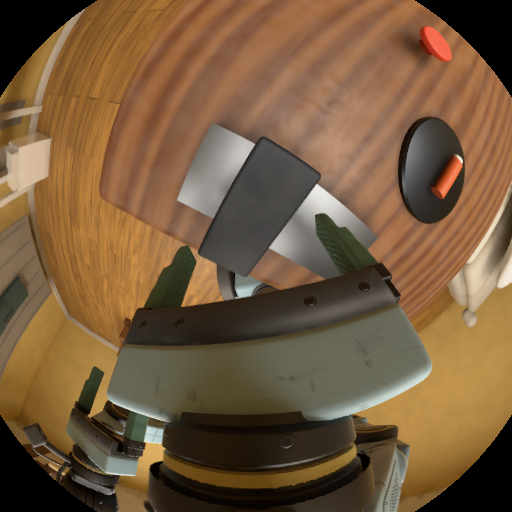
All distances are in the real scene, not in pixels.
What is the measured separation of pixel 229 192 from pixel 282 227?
2.19 inches

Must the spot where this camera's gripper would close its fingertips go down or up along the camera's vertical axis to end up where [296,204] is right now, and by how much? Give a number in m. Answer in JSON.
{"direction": "up", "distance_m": 0.029}

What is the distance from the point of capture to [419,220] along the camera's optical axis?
0.226 m

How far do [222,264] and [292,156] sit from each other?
0.123 metres

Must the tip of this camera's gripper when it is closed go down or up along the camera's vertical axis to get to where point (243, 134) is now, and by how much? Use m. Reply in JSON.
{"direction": "up", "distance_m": 0.138}

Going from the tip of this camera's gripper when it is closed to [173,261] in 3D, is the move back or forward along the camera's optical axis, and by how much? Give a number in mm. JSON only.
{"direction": "back", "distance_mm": 19}

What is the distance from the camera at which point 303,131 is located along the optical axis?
0.186m

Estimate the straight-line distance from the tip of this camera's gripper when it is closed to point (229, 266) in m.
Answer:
0.049

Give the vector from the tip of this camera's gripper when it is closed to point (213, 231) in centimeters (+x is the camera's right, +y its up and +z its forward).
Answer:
(-3.6, 0.8, 1.2)

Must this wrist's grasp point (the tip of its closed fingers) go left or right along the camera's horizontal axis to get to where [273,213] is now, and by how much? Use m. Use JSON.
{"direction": "right", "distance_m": 0.019}

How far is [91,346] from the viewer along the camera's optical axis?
2.349 metres

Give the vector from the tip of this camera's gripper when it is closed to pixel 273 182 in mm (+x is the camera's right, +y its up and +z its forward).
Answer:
(18, 45, -15)

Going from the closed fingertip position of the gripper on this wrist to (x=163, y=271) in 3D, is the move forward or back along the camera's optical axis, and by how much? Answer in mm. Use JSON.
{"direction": "back", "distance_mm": 28}

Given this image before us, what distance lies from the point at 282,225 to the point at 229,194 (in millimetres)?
53

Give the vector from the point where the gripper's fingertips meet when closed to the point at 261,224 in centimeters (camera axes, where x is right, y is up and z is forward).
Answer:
(0.8, 1.4, 0.6)

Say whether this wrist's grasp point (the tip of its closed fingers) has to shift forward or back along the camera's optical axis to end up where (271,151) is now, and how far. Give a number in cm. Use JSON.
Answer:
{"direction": "back", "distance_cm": 3.0}

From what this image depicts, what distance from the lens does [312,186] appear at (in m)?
0.137

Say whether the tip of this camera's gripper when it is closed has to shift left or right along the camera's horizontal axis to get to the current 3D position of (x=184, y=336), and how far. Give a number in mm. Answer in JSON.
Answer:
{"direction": "left", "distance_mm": 22}

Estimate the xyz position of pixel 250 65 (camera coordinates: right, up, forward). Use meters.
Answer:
(-0.007, 0.235, 0.135)

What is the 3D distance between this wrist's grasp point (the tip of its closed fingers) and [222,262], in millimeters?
49
